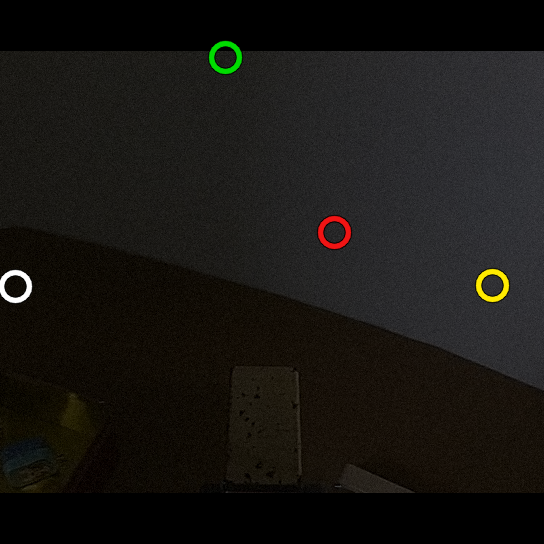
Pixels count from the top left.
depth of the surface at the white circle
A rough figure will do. 495 millimetres
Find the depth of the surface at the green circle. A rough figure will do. 439 millimetres
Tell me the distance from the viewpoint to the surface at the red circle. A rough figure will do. 487 millimetres
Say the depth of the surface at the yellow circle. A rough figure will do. 448 millimetres
